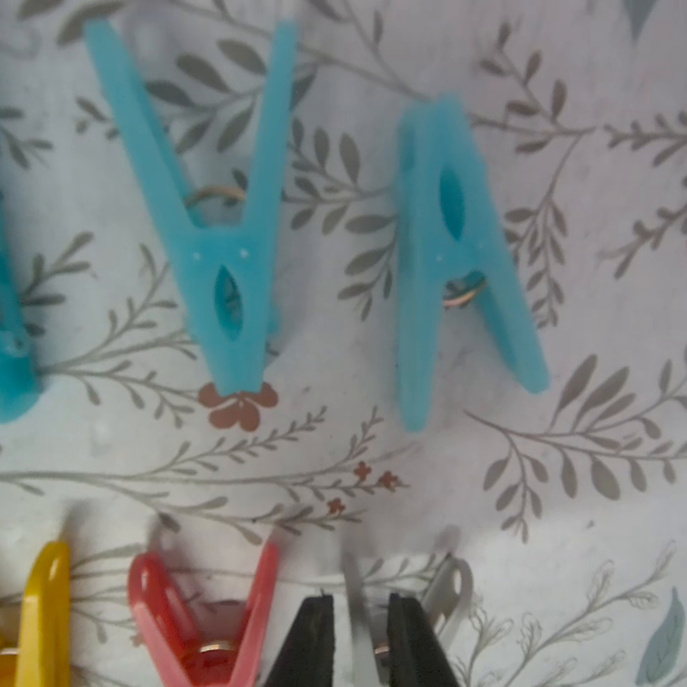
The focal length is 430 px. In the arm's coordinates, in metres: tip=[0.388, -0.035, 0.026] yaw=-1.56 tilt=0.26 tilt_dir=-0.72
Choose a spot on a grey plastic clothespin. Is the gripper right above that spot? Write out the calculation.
Grey plastic clothespin: pixel (443, 602)
Where the gripper would land: (356, 599)
Offset right in the picture ≈ 0.022 m
Offset up in the picture ≈ -0.004 m
Picture right, in the arm's axes = (cos(yaw), sin(yaw)) = (cos(-1.56), sin(-1.56)) = (0.011, -1.000)
Picture up, in the arm's axes = (-sin(yaw), cos(yaw)) = (1.000, 0.011)
Move = offset right × picture right + offset up × picture up = 0.022 × (0.011, -1.000) + (-0.004) × (1.000, 0.011) = (-0.004, -0.022) m
New position = tip + move = (0.388, -0.035) + (-0.004, -0.022) = (0.384, -0.057) m
Length of the move = √((-0.004)² + (-0.022)²) = 0.022 m
Lined up (within 0.02 m)? 0.022 ≥ 0.02, so no
